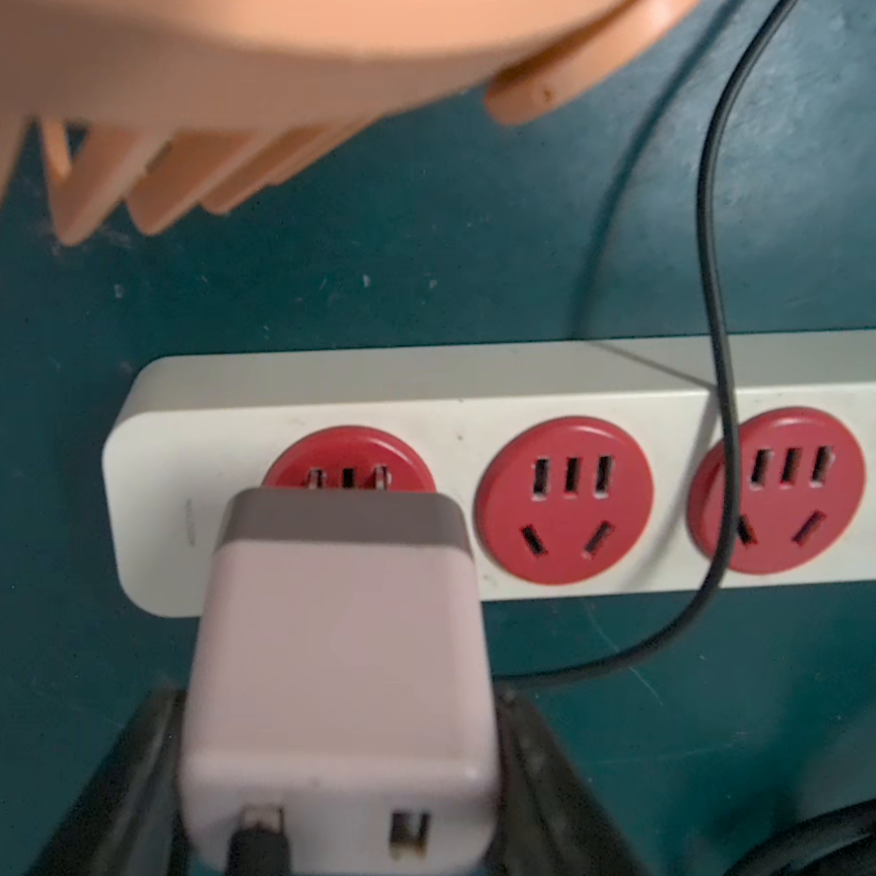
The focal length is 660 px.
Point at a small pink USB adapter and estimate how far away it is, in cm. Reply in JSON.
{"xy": [342, 705], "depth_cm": 8.0}
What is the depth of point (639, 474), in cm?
13.4
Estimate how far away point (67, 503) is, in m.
0.16
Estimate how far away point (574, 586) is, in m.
0.15
